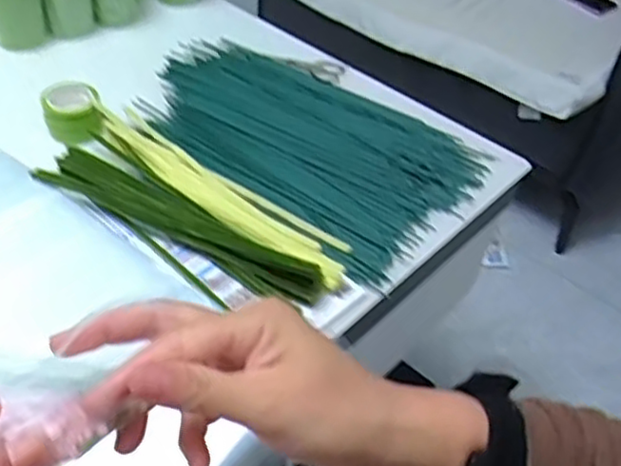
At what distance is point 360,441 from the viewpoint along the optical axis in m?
0.27

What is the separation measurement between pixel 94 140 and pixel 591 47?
95.3 cm

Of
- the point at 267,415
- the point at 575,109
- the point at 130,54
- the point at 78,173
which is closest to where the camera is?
the point at 267,415

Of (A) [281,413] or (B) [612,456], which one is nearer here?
(A) [281,413]

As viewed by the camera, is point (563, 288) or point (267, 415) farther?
point (563, 288)

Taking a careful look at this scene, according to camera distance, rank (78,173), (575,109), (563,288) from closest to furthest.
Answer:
1. (78,173)
2. (575,109)
3. (563,288)

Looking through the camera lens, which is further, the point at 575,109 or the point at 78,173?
the point at 575,109

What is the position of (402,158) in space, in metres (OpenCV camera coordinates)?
(0.101, -0.082, 0.768)

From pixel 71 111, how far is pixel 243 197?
20.8 centimetres

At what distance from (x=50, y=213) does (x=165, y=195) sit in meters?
0.11

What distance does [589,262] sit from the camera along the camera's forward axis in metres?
1.49

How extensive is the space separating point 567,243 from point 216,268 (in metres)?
1.12

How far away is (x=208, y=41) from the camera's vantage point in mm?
931

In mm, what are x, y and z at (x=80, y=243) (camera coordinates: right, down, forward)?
(-212, 10, 635)

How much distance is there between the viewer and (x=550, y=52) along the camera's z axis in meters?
1.35

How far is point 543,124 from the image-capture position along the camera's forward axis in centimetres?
135.8

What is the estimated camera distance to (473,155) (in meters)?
0.80

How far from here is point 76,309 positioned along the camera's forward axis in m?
0.59

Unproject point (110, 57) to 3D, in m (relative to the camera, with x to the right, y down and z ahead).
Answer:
(-0.257, -0.226, 0.892)

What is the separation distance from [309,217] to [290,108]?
0.636ft

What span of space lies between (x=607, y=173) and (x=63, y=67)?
112.0cm

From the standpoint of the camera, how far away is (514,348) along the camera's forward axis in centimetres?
130.4

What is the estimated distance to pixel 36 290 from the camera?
0.60 meters
